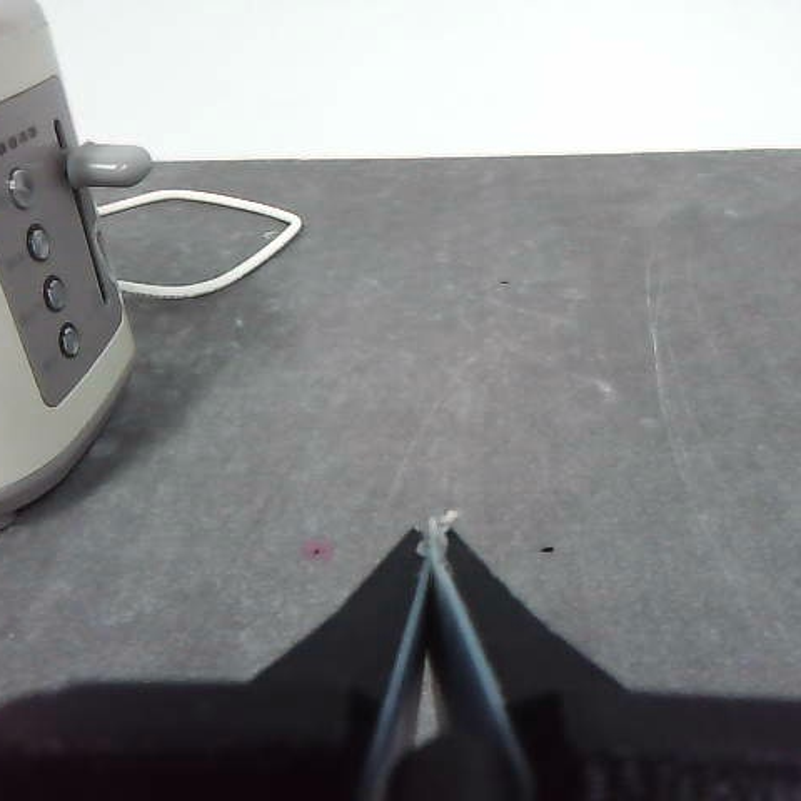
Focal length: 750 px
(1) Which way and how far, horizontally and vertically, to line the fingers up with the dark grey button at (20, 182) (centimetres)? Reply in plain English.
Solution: Roughly 15.0 cm left and 4.7 cm up.
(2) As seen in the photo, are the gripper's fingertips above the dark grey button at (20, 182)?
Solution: No.
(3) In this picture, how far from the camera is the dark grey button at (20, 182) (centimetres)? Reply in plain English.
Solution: Depth: 27.0 cm.
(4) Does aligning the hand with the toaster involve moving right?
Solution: no
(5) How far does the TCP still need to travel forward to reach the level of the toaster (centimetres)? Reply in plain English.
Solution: Around 14.6 cm to go.
